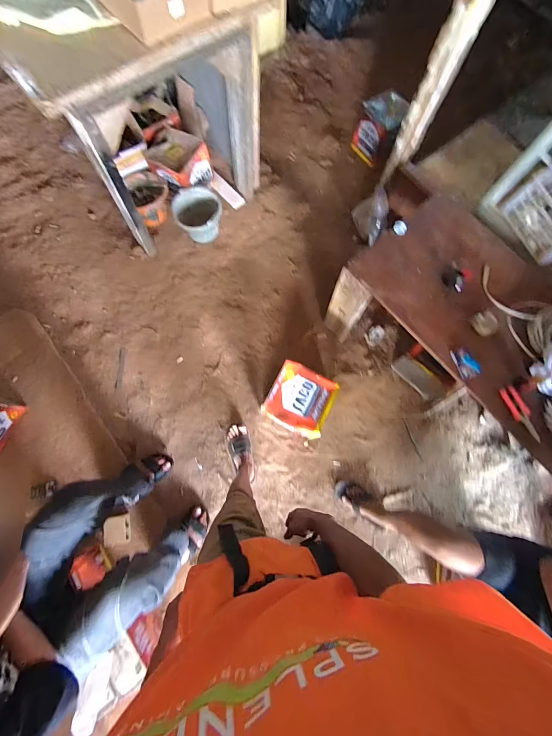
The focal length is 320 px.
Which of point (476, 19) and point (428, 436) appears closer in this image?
point (476, 19)

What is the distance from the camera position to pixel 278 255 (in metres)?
1.81

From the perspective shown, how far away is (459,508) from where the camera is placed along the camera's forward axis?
59.25 inches

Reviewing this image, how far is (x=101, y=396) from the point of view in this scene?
5.095 ft

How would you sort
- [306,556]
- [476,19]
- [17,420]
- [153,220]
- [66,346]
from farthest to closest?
[153,220] > [66,346] > [17,420] > [476,19] > [306,556]

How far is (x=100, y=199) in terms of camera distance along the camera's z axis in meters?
1.90

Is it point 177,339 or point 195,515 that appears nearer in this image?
point 195,515

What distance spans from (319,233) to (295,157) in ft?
2.11

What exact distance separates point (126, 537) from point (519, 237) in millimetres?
2028

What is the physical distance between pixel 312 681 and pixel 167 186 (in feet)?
6.80

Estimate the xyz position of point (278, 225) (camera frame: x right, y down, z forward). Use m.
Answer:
(0.017, -0.827, 1.872)

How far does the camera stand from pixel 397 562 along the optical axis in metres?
1.43

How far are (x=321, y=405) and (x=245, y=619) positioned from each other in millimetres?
1037

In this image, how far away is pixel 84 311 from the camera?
1.71m

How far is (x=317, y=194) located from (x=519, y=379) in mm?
1546

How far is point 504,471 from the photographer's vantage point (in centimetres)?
155.6

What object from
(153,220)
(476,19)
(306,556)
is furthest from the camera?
(153,220)

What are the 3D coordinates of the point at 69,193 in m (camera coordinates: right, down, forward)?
(-1.201, -1.012, 1.878)

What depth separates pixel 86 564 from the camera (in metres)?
1.28

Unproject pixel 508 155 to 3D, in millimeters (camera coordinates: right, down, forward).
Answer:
(1134, -1037, 1574)

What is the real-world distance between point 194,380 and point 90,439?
0.53 meters

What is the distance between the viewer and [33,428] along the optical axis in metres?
1.49

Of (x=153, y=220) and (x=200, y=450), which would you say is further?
(x=153, y=220)
